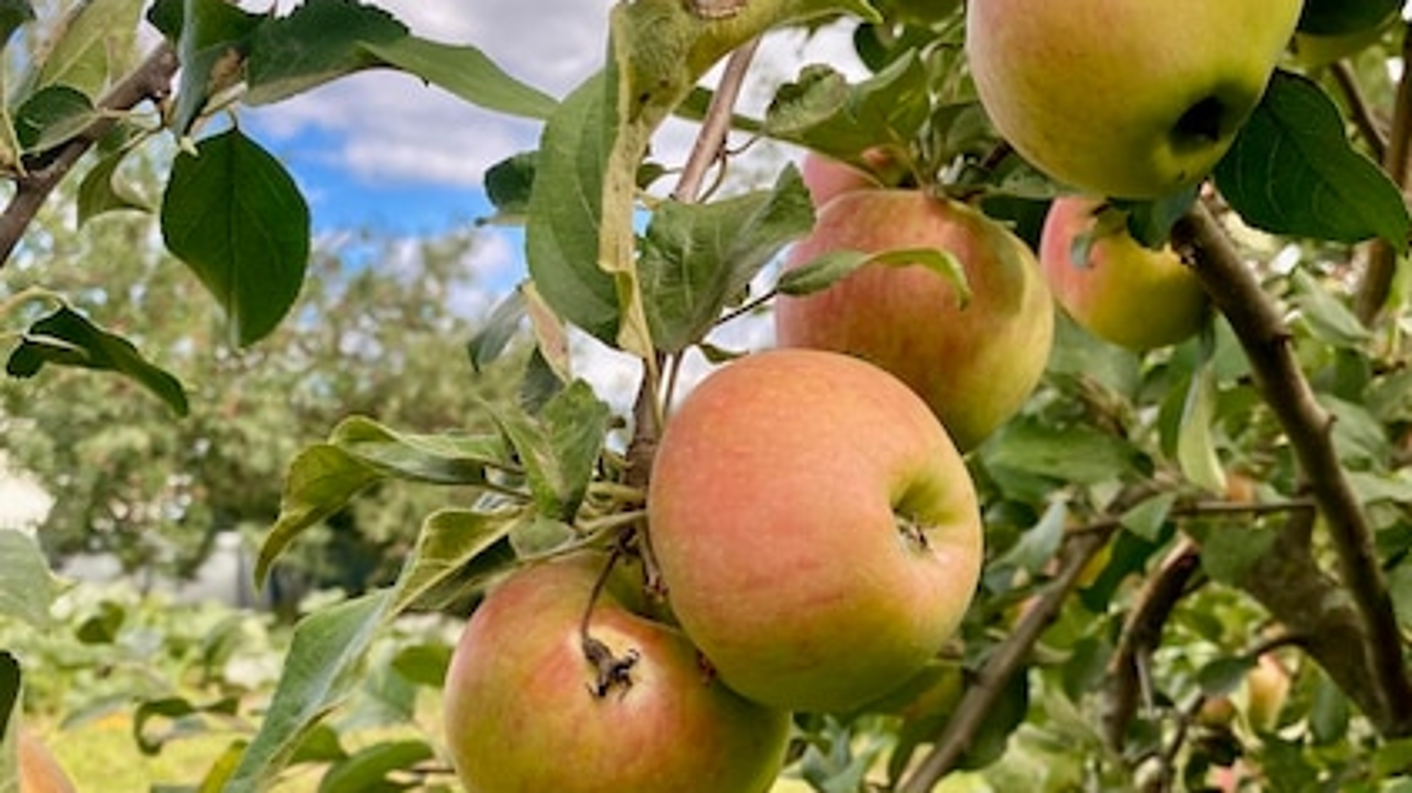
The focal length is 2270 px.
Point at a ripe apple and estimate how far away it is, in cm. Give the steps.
Location: (814, 526)
Endpoints: (754, 353), (871, 700)
Size in the image = √((871 - 754)² + (700 - 353)²) = 366 px
Real size ≈ 8.0 cm
Distance from the camera = focal length · real size / size in the image = 2270 · 8.0 / 366 = 49.6 cm
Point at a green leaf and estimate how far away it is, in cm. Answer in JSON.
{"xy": [299, 707], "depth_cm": 46.3}
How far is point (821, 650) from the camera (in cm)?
49.4
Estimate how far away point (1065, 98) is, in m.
0.517
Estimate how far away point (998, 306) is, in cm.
61.5
